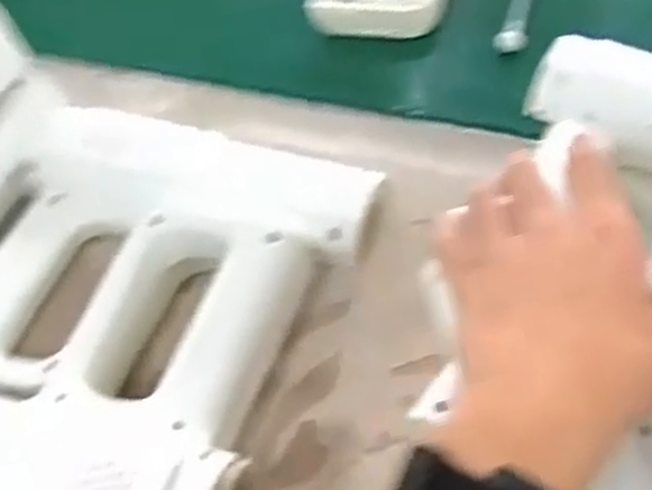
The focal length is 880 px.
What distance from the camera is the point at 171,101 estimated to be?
1.899 feet

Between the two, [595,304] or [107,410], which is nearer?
[595,304]

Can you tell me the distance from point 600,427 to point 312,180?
255mm

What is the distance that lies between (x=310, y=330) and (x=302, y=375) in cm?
2.5

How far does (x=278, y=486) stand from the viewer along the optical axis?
0.434 meters

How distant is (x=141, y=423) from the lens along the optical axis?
409 millimetres

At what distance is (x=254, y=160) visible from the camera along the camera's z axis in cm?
50.2

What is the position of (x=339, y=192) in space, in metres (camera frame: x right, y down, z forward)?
(0.009, -0.029, 0.491)

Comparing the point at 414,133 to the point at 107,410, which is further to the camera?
the point at 414,133

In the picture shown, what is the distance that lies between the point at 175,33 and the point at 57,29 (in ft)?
0.312

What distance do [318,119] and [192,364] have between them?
0.214 m

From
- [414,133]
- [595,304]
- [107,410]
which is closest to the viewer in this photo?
[595,304]

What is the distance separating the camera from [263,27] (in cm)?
78.6

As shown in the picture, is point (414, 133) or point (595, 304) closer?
point (595, 304)

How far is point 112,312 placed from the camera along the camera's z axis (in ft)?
1.478

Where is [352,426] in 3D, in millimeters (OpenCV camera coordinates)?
(15, 92, 448)

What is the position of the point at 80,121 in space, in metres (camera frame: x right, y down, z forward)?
(-0.144, -0.073, 0.538)

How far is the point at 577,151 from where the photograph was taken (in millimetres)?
389

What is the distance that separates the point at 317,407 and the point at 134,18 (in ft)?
1.453

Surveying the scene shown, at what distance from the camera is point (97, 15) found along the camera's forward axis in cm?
75.2

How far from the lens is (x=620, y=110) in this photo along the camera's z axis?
43.0 centimetres

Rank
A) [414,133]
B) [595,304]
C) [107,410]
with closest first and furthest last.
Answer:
1. [595,304]
2. [107,410]
3. [414,133]

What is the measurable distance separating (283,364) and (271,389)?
0.016m
